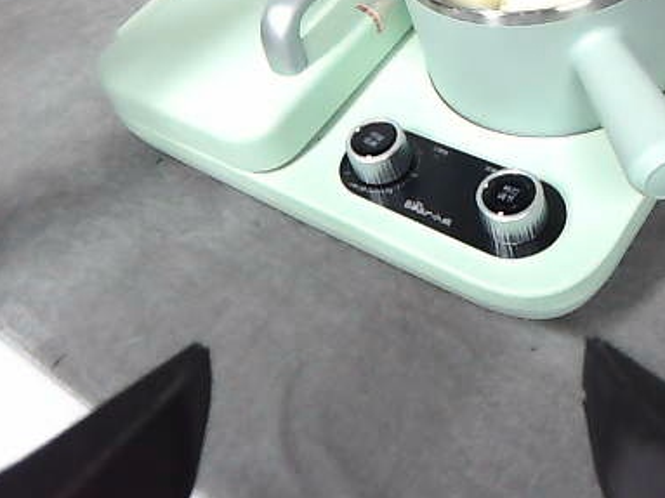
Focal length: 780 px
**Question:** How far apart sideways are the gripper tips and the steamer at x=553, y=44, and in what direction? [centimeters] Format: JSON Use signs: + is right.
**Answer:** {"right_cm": 7.5}

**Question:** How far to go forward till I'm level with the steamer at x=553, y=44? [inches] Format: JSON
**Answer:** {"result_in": 10.2}

